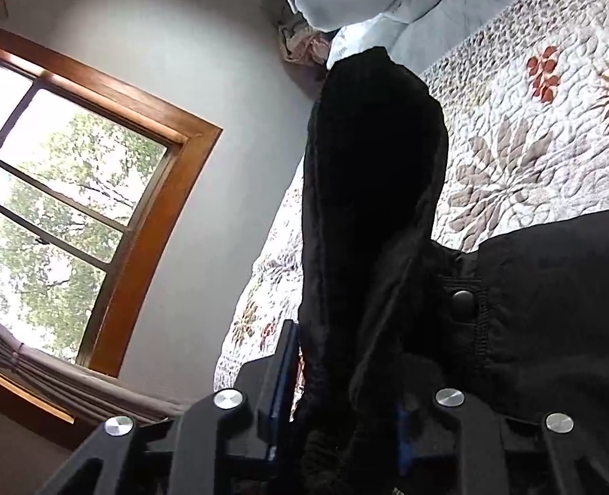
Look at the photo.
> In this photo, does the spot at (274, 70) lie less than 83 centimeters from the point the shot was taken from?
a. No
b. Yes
a
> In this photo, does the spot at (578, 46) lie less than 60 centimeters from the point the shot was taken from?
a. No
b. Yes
b
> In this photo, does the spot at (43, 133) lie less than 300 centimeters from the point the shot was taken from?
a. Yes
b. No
a
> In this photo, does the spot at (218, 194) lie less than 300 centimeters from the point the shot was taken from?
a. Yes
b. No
a
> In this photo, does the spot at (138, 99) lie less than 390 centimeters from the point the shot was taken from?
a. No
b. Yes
b
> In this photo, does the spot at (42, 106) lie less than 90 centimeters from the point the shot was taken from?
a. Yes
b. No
b
